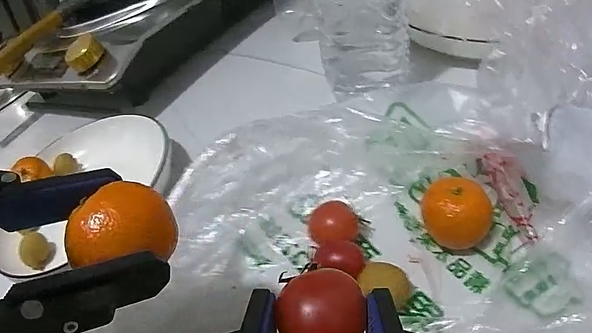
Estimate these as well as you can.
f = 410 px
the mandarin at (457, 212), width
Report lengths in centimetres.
4.0cm

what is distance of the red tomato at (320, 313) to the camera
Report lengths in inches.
4.4in

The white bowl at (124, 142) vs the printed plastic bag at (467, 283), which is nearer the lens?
the printed plastic bag

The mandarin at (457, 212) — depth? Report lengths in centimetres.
20.4cm

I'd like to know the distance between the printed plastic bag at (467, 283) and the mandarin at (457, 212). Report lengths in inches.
1.5in

